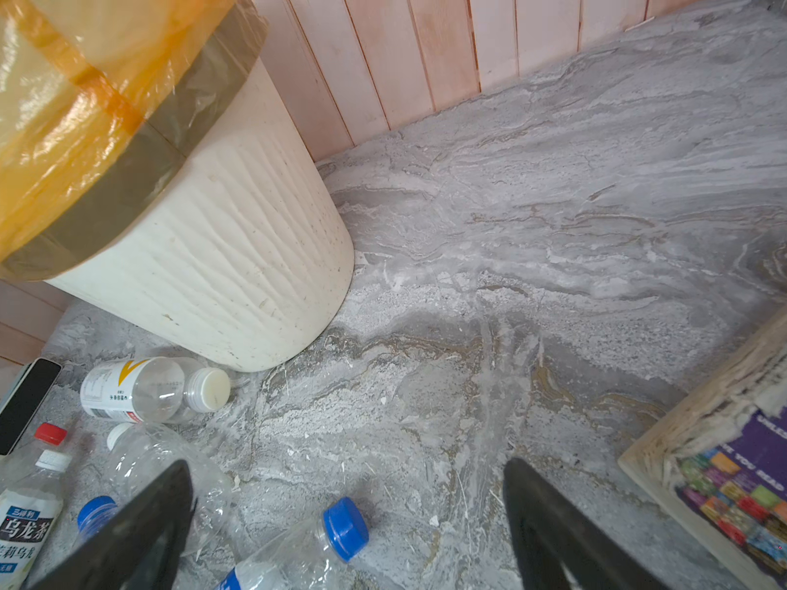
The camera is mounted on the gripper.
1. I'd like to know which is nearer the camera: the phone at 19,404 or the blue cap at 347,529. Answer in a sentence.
For the phone at 19,404 versus the blue cap at 347,529, closer to the camera is the blue cap.
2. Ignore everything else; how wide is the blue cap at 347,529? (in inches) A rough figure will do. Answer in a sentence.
The blue cap at 347,529 measures 1 inch across.
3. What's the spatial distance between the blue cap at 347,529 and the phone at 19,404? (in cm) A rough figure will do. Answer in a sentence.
The vector from the blue cap at 347,529 to the phone at 19,404 has a length of 60 centimeters.
